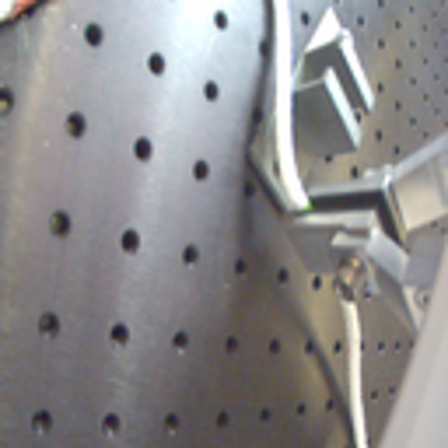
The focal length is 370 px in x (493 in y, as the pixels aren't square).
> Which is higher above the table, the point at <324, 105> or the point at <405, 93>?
the point at <324, 105>
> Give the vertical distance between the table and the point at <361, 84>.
2.8 cm
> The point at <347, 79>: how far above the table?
2.3 cm
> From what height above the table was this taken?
11.6 cm
